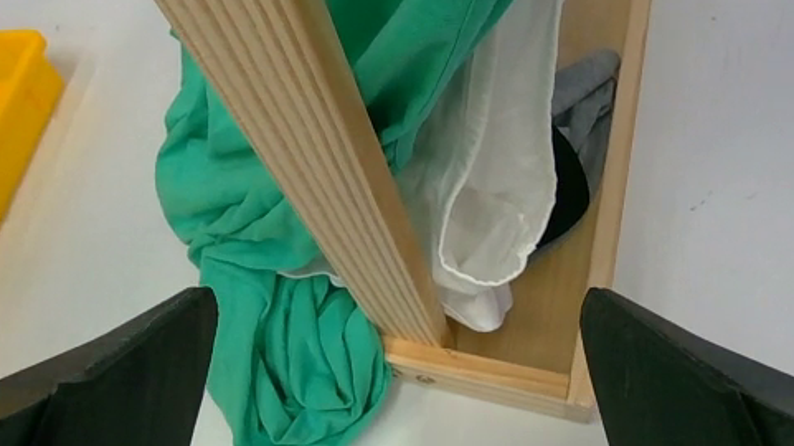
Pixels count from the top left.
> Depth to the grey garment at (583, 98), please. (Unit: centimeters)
51.3
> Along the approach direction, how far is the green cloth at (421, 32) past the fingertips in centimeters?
8.9
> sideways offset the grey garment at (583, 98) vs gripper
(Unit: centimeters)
14.5 right
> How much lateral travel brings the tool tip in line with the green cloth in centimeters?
0.7 right
